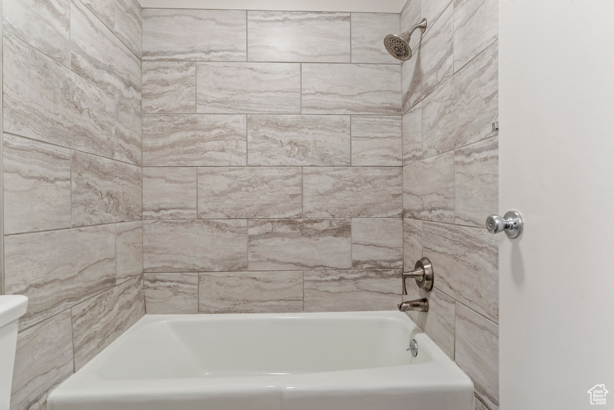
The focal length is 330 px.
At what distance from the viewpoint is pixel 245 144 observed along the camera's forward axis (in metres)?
1.72

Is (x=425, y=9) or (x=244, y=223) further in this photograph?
(x=244, y=223)

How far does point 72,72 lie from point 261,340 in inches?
55.2

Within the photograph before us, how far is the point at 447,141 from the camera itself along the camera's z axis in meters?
1.24

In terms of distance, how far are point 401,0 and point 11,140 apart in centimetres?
184

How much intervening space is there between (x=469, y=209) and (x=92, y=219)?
139 cm

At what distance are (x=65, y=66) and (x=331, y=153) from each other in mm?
1159

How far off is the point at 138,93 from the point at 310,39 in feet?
3.07

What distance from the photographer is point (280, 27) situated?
1735 mm

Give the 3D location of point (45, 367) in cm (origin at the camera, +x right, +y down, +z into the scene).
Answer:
(-81, 50, 101)

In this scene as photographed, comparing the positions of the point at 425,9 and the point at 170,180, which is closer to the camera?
the point at 425,9

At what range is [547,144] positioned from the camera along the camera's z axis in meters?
0.71

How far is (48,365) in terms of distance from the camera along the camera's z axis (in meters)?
1.02

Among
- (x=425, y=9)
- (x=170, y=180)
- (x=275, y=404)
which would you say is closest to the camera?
(x=275, y=404)

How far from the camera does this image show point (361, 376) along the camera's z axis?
3.54 ft

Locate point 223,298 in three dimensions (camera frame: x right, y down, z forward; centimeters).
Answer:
(-44, 49, 173)

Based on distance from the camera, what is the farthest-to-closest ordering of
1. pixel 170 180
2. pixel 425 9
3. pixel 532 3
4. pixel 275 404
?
pixel 170 180 → pixel 425 9 → pixel 275 404 → pixel 532 3

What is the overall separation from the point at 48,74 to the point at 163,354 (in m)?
1.24

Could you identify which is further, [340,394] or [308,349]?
[308,349]

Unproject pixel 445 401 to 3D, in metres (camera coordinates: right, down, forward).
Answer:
(0.45, 0.63, 1.06)

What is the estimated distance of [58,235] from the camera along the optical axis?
1.08 m

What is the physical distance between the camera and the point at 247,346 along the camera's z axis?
1.67 m

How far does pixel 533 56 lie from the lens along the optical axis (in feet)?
2.46
